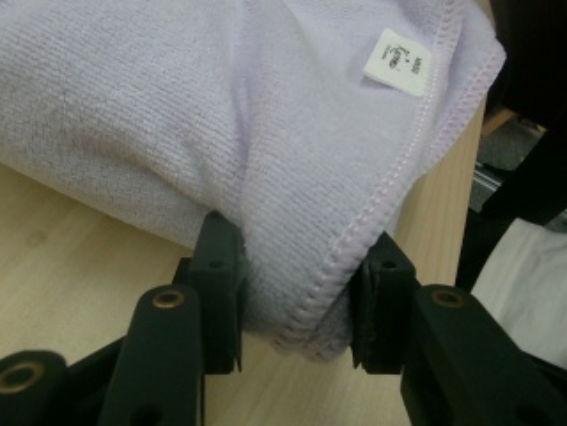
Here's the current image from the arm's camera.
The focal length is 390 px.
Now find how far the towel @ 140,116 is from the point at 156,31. ~2.3 cm.
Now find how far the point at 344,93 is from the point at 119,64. ~6.0 cm.
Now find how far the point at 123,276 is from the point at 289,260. ~7.4 cm.
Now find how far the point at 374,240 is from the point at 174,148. ~5.1 cm.
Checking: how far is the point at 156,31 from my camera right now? ~9.4 cm.
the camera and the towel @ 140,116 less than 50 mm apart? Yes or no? No.
